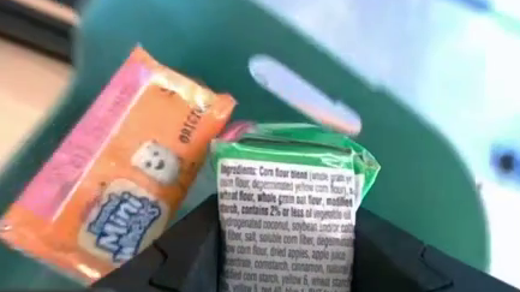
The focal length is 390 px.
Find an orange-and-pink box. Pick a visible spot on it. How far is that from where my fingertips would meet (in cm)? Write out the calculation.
Where the fingertips would meet: at (281, 212), depth ≈ 10.9 cm
Orange-and-pink box: at (120, 183), depth ≈ 11.3 cm
Ahead = object depth - fingertip depth = 11.3 - 10.9 = 0.4 cm
Right of the fingertips ≈ -4.6 cm
Down from the fingertips ≈ -0.8 cm
Distance = √(ahead² + right² + down²) = √(0.4² + (-4.6)² + (-0.8)²) = 4.7 cm
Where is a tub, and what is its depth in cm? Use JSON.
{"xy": [425, 172], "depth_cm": 16.7}
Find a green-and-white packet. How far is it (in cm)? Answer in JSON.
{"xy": [290, 202], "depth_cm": 8.5}
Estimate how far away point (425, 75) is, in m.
1.510
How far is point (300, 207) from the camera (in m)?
0.085
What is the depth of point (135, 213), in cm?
11.2
